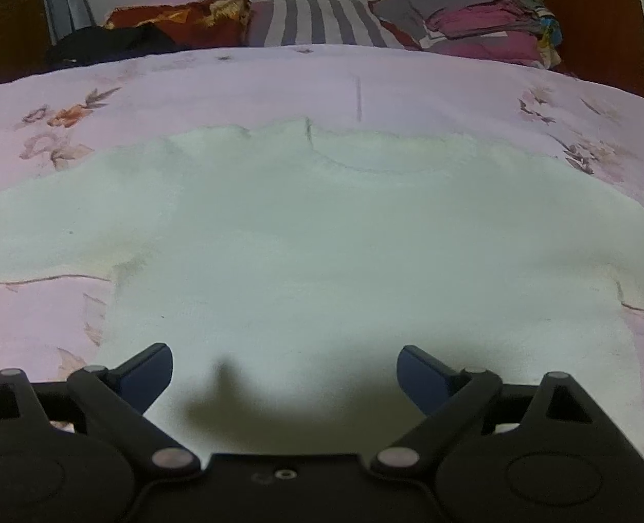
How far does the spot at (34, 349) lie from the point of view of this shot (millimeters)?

~191mm.

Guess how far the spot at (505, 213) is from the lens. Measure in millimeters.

~280mm.

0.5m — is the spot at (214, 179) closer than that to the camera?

Yes.

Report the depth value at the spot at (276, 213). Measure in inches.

~10.5in.

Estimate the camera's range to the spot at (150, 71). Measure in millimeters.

~405mm.

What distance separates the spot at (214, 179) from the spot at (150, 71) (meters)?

~0.248m.

